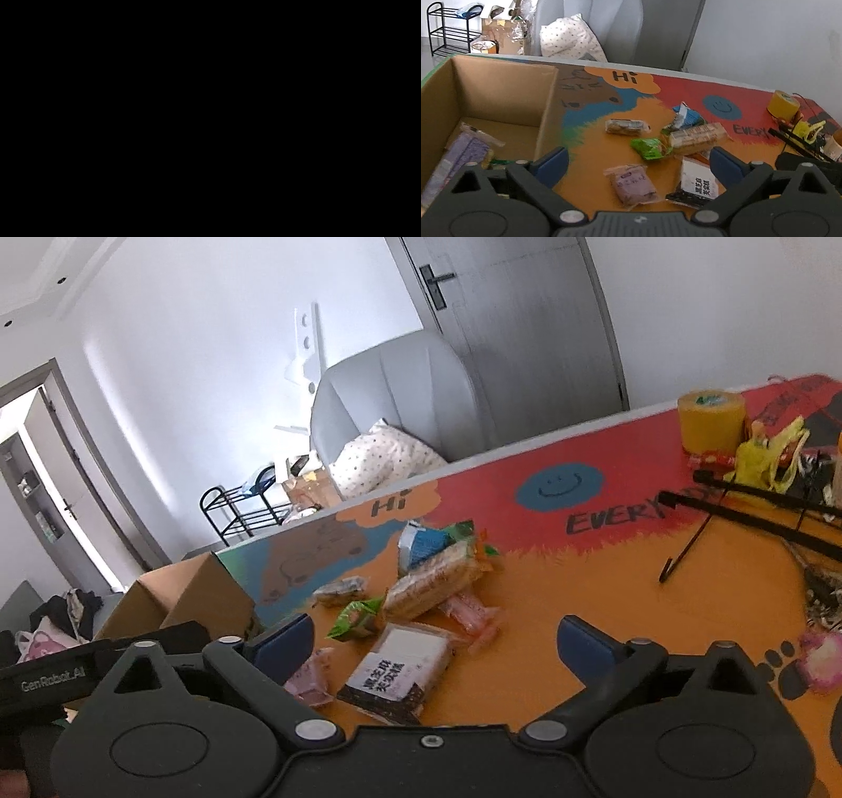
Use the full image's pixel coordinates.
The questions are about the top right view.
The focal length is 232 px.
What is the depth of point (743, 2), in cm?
131.1
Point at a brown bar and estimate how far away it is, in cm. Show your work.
Location: (626, 126)
Edge pixels: (605, 126), (650, 128)
Span in pixels = √((650 - 605)² + (128 - 126)²) = 45 px
Actual span ≈ 6.6 cm
Depth = focal length · actual span / span in pixels = 232 · 6.6 / 45 = 34.0 cm
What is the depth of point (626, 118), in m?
0.377
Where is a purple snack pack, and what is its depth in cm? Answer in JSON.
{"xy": [461, 155], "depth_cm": 18.5}
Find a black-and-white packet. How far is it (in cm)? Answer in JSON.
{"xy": [696, 186], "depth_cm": 25.1}
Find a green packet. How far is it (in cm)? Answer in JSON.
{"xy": [648, 148], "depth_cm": 29.5}
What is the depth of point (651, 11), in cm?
187.7
